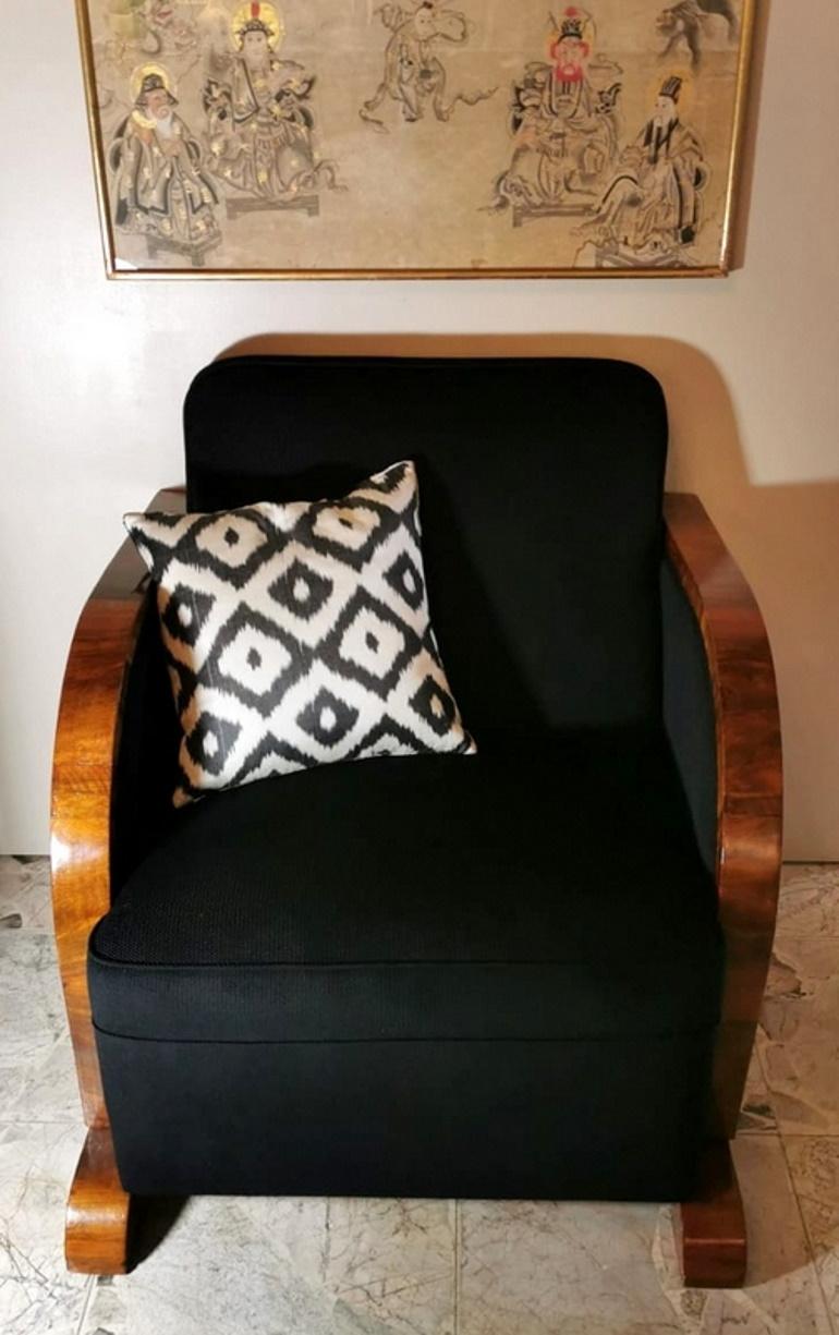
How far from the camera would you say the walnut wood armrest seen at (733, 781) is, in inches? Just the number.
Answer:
67.3
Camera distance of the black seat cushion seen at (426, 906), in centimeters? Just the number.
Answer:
171.0
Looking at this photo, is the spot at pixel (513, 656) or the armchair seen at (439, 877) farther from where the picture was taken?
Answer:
spot at pixel (513, 656)
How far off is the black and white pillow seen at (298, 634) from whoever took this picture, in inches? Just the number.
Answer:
73.7
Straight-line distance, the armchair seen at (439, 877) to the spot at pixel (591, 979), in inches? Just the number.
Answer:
6.7
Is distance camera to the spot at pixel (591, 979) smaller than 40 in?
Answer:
No.
